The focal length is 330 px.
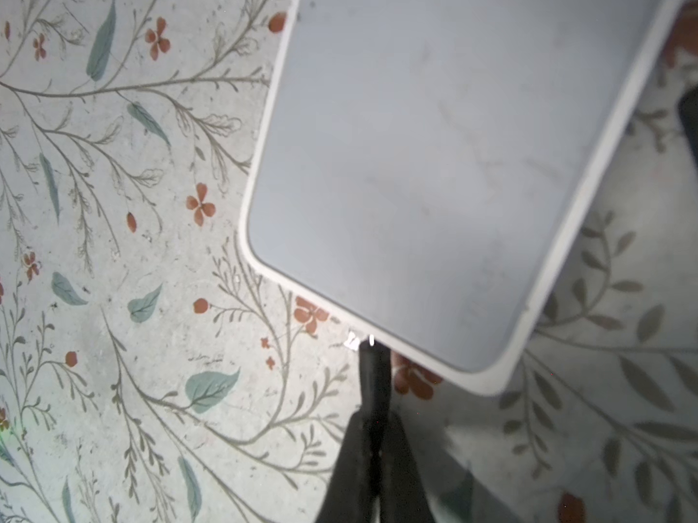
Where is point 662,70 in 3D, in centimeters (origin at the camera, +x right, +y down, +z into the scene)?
(6.3, -3.6, 5.8)

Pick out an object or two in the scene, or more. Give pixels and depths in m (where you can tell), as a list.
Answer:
- white switch (432,152)
- table (78,262): 0.168 m
- black plug (371,367): 0.085 m

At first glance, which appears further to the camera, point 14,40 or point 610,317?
point 14,40

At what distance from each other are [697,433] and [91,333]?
22.1 cm

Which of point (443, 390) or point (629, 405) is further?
point (443, 390)

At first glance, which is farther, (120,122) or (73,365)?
(73,365)

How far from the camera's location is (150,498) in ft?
0.523

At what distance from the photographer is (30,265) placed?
192 millimetres

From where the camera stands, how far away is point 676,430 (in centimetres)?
6.6

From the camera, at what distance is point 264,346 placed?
0.118 metres

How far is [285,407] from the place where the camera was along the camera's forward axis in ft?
0.382

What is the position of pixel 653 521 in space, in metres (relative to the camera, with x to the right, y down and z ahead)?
(0.067, 0.054, 0.070)

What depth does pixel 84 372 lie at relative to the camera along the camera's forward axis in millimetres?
175

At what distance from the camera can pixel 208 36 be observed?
4.54 inches

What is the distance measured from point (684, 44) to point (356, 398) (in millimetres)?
111

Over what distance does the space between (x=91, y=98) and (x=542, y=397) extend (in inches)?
7.93

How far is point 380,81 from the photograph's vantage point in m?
0.074

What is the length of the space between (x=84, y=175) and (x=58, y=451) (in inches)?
5.61
